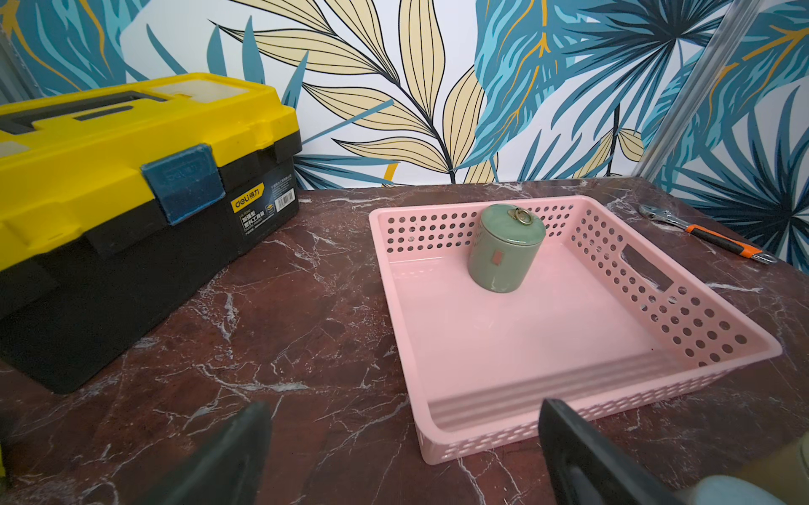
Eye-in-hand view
**Question:** Would the part of the pink basket at column 611, row 341 survive a crop that discards the left half of the image?
**Answer:** Yes

**Question:** If the photo were rotated a quarter turn clockwise, would the pink basket at column 611, row 341 end up nearer the top or bottom?
**Answer:** Bottom

**Question:** From which side should air be blown at the yellow toolbox at column 147, row 179 to move it toward the photo's middle, left or right?
**Answer:** Left

**Question:** Annotating this image, I draw a line starting at the gripper and ending at the olive canister. Does it head left or right?
**Answer:** Right

